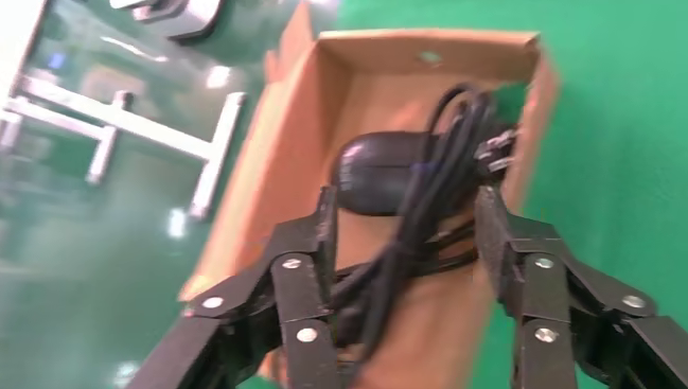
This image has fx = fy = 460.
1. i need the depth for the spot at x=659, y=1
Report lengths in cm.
24.6 cm
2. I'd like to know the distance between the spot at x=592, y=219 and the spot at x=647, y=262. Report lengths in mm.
35 mm
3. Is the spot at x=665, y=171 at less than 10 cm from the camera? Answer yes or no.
no
